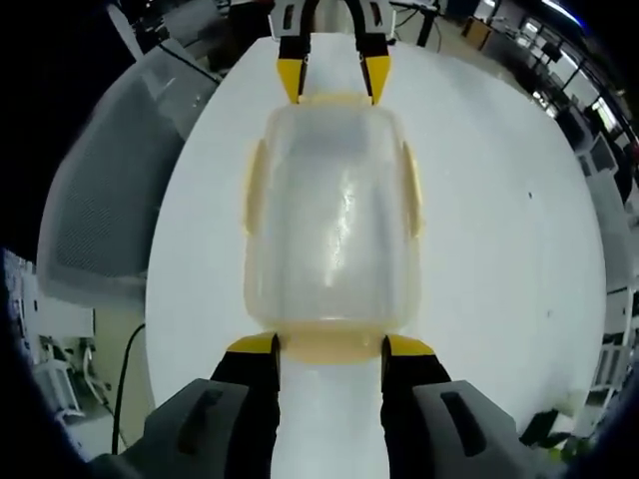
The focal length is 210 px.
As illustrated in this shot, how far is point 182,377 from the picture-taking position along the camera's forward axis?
16.9 cm

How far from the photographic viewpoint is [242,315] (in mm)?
192

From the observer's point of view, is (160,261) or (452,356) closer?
(452,356)

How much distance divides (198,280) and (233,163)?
150 millimetres

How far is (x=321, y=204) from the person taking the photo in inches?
7.40

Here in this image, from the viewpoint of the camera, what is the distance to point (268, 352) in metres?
0.086

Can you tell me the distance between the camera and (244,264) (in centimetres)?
20.5

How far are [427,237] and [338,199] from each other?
0.109m

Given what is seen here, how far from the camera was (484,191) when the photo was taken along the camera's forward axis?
23.4 cm

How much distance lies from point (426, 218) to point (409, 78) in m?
0.308

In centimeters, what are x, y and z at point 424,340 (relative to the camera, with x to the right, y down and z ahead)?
(10.1, 10.2, 18.7)

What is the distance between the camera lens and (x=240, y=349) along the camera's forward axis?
8.5 cm

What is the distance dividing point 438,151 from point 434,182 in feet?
0.191

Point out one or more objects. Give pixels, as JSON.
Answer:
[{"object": "chair", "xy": [100, 200]}]

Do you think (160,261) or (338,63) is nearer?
(160,261)

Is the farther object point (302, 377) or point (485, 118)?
point (485, 118)

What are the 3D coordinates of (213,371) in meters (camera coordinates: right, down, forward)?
(-0.125, 0.141, 0.175)

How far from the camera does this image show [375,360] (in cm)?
18.2
